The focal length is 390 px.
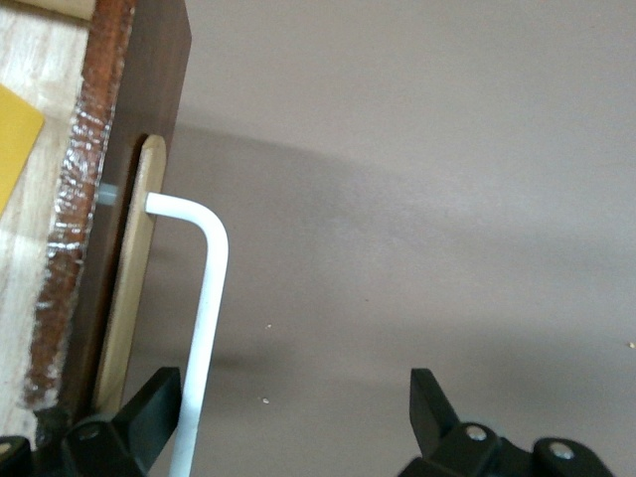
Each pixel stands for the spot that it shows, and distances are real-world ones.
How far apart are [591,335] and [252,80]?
35.0 cm

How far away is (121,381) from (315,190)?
189mm

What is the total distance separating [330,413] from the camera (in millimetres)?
290

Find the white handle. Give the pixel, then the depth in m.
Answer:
[204, 319], 0.128 m

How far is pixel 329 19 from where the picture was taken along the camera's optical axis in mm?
300

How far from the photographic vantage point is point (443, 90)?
1.026ft

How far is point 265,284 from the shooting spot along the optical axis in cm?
28.6

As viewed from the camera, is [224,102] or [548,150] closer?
[224,102]

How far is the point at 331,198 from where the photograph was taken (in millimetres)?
295

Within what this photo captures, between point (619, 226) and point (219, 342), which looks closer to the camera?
point (219, 342)

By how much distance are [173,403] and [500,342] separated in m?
0.27

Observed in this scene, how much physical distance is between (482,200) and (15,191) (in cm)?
30.4

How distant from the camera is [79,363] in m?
0.11

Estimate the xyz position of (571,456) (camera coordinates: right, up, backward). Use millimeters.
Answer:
(61, -52, -93)

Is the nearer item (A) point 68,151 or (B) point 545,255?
(A) point 68,151

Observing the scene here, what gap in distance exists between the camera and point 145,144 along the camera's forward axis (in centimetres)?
13.5

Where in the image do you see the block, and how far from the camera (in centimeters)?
(15, 139), 15.8 centimeters

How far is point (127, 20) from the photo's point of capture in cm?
11.0

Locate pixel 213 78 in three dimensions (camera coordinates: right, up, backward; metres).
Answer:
(-0.080, 0.122, -0.284)
